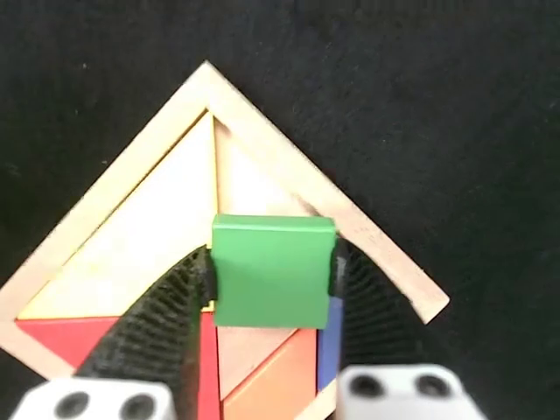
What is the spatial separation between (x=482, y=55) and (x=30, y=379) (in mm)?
205

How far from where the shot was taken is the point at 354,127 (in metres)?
0.142

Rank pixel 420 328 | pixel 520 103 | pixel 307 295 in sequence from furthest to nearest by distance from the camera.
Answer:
1. pixel 520 103
2. pixel 307 295
3. pixel 420 328

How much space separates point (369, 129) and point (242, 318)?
78mm

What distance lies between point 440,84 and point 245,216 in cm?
8.4

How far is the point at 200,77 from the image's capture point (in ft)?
0.429

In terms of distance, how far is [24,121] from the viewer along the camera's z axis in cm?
13.2

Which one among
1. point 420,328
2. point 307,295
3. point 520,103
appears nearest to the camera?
point 420,328

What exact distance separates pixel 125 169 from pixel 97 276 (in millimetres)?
40

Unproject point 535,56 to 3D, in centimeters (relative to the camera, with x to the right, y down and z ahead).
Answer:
(9.3, -5.2, 14.1)

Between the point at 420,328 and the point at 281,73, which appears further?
the point at 281,73

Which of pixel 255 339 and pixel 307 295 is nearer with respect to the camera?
pixel 307 295

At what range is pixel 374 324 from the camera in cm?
9.4

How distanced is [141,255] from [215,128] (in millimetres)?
53

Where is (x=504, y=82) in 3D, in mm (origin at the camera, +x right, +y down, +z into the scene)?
(82, -43, 143)

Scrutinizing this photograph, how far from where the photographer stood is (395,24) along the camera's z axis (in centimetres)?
13.5

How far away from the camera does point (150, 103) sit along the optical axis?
13.5 centimetres

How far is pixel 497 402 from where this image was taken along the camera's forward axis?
6.81 inches

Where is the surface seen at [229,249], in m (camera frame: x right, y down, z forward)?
(-0.014, 0.014, 0.120)

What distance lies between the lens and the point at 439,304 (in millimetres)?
156

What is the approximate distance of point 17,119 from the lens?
132 millimetres

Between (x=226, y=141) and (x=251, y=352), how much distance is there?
81mm

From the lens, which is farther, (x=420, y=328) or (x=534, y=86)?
(x=534, y=86)
